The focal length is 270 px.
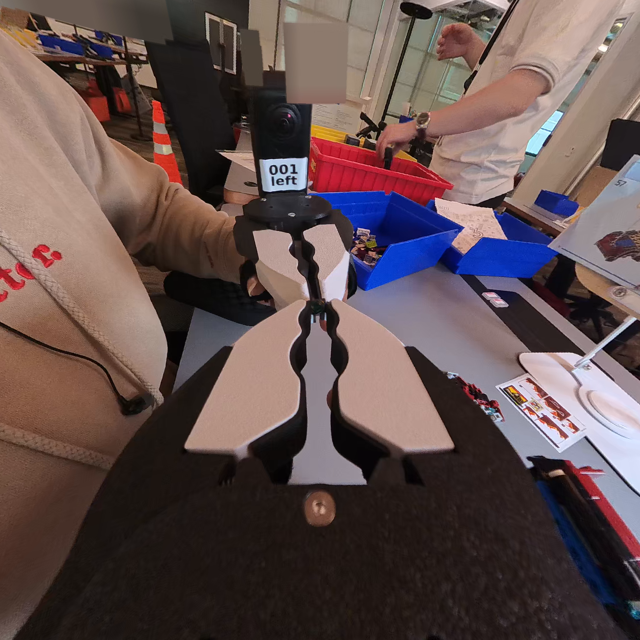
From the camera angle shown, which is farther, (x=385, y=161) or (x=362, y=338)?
(x=385, y=161)

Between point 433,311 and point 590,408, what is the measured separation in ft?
0.835

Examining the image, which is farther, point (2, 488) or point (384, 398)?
point (2, 488)

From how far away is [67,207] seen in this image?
20.4 cm

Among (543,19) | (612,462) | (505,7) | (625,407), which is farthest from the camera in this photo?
(505,7)

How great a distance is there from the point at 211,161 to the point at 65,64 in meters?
4.251

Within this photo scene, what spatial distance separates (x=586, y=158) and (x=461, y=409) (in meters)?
6.037

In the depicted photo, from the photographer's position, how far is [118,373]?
0.207m

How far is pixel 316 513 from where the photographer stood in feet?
0.173

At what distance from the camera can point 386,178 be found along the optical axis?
762 millimetres

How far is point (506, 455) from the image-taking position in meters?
0.062

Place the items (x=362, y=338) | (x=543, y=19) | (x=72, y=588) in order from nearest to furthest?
(x=72, y=588), (x=362, y=338), (x=543, y=19)

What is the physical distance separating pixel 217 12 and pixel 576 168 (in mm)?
6525

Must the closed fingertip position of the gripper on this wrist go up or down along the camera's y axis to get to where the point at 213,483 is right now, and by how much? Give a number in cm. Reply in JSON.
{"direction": "down", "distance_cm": 4.3}

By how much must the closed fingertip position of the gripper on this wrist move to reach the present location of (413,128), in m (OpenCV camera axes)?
(0.267, -0.538, 0.623)

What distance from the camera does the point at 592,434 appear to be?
1.167ft

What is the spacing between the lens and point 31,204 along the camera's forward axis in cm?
17.6

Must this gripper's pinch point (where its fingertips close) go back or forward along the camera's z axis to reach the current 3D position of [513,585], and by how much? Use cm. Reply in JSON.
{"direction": "back", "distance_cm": 10.3}

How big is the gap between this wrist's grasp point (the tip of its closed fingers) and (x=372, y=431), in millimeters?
86

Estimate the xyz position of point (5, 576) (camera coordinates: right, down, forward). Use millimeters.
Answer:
(-150, 123, 129)

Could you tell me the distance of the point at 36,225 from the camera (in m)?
0.175

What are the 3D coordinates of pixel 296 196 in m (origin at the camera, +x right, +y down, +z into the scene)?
(-0.022, -0.112, 0.243)

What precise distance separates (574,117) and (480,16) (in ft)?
7.588

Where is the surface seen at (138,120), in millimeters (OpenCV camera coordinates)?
(-2385, -2626, 3534)

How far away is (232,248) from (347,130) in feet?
4.281

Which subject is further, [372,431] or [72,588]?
[372,431]

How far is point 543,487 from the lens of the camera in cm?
10.3
